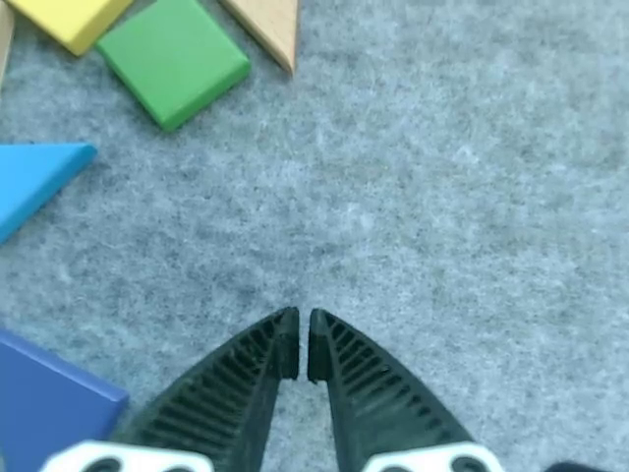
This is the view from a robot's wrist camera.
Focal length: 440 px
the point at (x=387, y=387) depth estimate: 9.4 centimeters.
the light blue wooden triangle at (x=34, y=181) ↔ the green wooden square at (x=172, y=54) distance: 5.6 centimeters.
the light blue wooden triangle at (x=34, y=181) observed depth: 12.9 centimeters.
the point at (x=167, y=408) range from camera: 8.6 centimeters.
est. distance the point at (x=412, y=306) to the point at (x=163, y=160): 9.2 centimeters.
